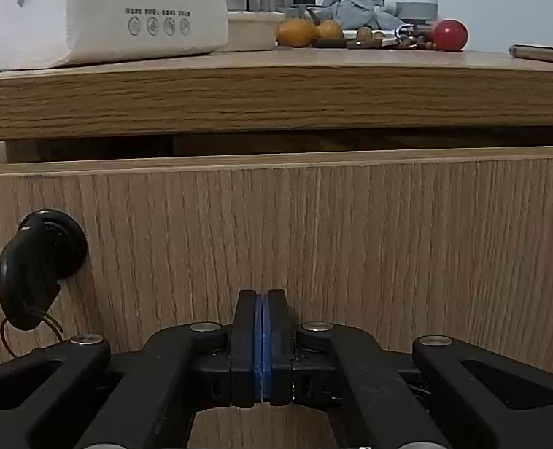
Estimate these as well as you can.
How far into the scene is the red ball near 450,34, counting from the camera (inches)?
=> 17.4 inches
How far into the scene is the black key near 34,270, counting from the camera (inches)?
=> 5.2 inches
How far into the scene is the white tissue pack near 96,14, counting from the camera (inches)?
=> 8.9 inches
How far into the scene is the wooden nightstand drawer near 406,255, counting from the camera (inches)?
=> 6.5 inches
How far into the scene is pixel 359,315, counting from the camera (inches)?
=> 6.7 inches
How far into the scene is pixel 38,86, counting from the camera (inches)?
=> 7.3 inches
